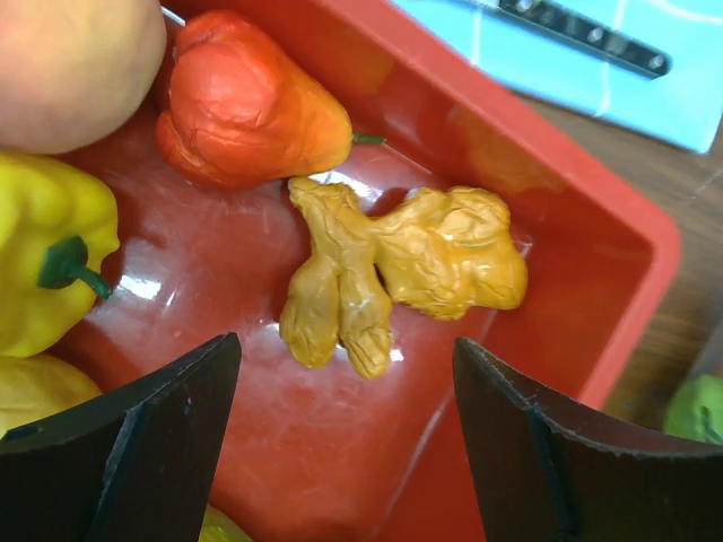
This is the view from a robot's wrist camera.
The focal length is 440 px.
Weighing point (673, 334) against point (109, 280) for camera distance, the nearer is point (109, 280).
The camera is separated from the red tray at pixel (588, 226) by 19.7cm.
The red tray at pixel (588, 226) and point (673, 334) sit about 16.7cm from each other.
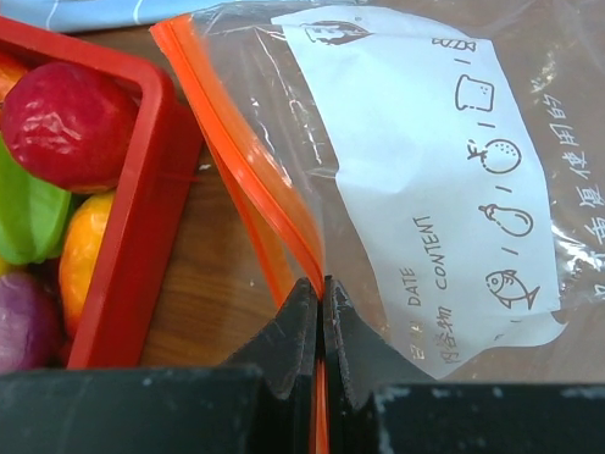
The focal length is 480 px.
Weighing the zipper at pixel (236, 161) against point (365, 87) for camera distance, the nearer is the zipper at pixel (236, 161).
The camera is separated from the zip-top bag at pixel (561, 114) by 25.1cm.
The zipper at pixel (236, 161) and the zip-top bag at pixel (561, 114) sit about 20.5cm from each other.
